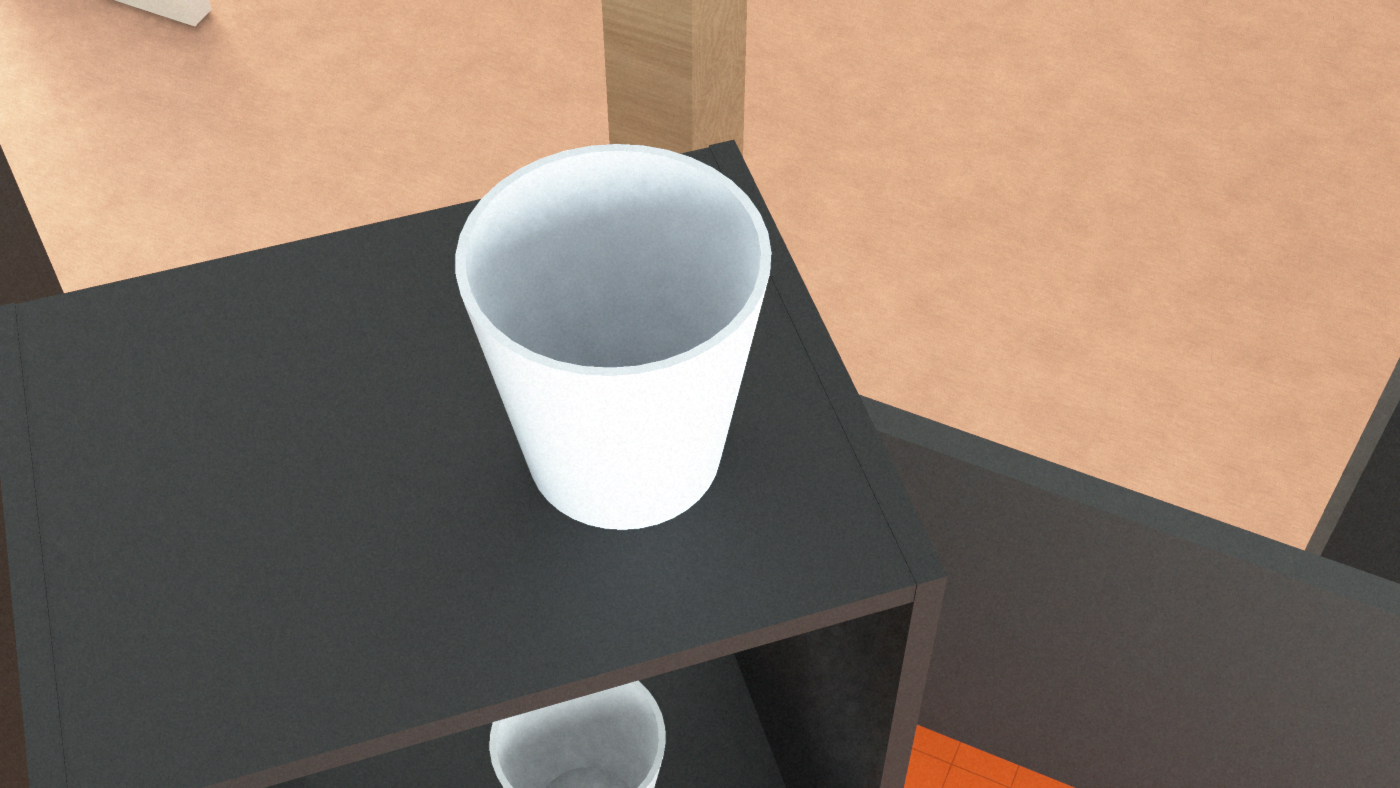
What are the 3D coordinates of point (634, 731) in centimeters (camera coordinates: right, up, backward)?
(-3.0, -15.5, -80.1)

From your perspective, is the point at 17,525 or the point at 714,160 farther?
the point at 714,160

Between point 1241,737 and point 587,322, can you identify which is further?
point 1241,737

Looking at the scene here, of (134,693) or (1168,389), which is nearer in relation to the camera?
(134,693)

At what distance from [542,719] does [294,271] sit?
272 mm

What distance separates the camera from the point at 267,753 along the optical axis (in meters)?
0.508

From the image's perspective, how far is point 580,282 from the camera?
560mm

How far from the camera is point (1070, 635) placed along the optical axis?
105.3 centimetres

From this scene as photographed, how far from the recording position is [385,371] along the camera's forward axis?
1.958 feet

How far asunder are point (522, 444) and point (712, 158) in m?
0.171

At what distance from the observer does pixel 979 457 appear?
0.974 meters

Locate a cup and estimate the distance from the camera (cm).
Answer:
(610,300), 56.8 cm

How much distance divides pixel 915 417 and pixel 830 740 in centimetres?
31.2

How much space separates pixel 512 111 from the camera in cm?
267.2

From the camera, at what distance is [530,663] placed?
52.6 centimetres

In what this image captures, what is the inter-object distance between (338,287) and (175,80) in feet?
7.384

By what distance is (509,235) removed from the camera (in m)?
0.529

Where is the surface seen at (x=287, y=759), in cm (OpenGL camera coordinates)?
(-12.0, -10.6, -50.6)
